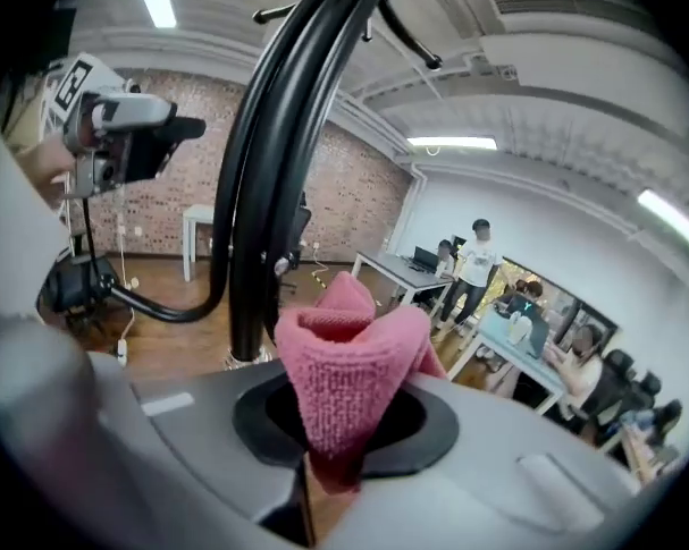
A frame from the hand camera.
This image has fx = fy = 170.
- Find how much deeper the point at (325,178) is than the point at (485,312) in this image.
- I'd say 1.20 metres.
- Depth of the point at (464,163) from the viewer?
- 1.96 metres.
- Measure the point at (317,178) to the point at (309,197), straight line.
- Just about 0.32 metres.
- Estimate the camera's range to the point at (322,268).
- The point at (322,268) sits about 3.04 metres away.
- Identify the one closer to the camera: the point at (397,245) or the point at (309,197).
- The point at (309,197), it seems.
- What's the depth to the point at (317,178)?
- Somewhere near 2.35 metres.
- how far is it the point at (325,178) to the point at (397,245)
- ~2.19 metres
